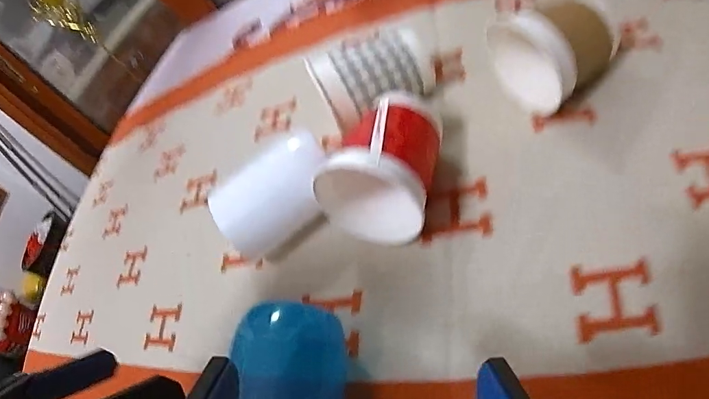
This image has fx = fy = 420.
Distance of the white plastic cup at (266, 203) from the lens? 27.8 centimetres.
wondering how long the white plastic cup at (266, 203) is 8.8 centimetres.
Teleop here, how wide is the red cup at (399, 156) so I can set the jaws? 5.9 centimetres.
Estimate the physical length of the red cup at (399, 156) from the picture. 9.8 centimetres.
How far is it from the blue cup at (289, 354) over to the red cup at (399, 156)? 12.0 centimetres.
